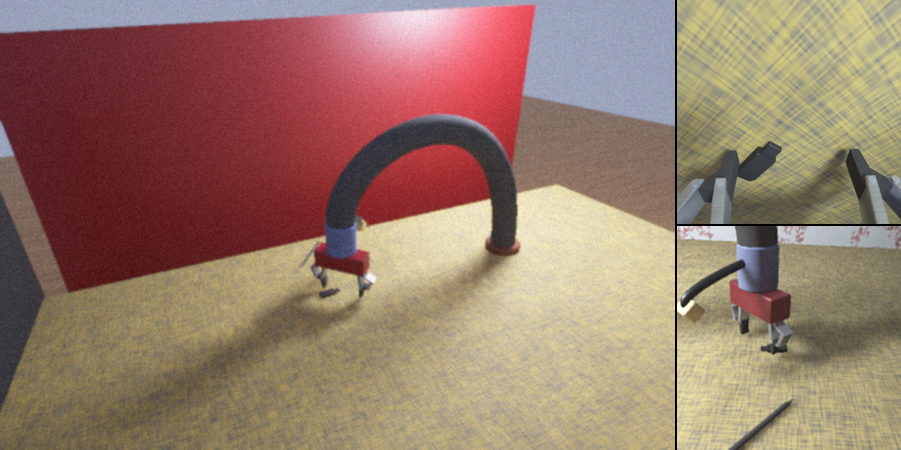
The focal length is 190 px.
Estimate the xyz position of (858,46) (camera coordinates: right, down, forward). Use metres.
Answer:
(0.039, -0.037, 0.104)

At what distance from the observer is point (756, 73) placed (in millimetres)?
113

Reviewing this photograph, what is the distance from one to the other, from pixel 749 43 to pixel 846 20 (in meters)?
0.053

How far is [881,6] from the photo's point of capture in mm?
93

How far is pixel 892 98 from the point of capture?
126 mm

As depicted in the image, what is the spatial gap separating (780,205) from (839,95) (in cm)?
14.9

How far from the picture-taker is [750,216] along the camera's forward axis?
0.730 feet

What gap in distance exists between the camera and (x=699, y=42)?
3.98 inches

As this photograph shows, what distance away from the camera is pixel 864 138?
0.148 m

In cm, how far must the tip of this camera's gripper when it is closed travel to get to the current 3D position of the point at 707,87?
8.0

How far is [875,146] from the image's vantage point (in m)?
0.153

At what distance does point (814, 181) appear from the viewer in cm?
18.2

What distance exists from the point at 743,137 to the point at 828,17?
0.100 m

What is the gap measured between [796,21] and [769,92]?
0.046 m

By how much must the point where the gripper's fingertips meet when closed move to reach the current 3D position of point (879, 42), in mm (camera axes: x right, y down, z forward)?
(46, -73, -42)

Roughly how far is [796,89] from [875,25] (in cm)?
5.5

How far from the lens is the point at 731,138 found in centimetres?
14.5

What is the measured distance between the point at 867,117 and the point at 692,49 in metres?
0.122

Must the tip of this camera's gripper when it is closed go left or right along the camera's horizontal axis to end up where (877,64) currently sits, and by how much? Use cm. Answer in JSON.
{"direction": "right", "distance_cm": 4.9}

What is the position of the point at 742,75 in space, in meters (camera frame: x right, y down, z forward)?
(-0.028, -0.022, 0.113)

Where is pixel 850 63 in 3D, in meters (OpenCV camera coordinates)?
(0.036, -0.029, 0.110)
